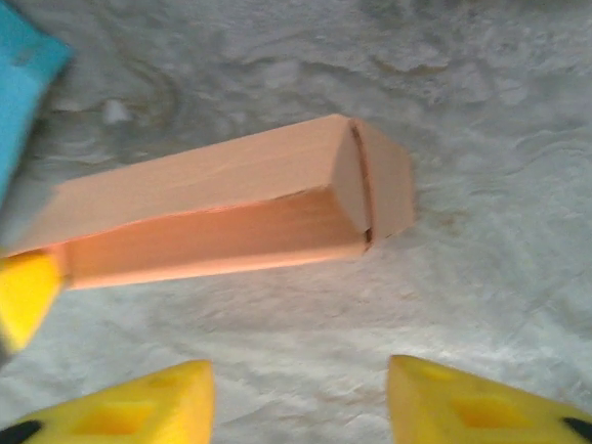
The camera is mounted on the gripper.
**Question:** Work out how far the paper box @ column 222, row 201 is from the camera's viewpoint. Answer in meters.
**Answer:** 0.114

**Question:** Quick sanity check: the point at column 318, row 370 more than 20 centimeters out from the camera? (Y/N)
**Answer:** Y

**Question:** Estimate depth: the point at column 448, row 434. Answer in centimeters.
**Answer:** 6.0

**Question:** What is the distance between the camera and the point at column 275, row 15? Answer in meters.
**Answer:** 0.236

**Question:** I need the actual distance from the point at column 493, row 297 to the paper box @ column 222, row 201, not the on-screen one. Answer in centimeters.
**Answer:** 16.4

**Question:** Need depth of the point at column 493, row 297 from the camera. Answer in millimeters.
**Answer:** 210

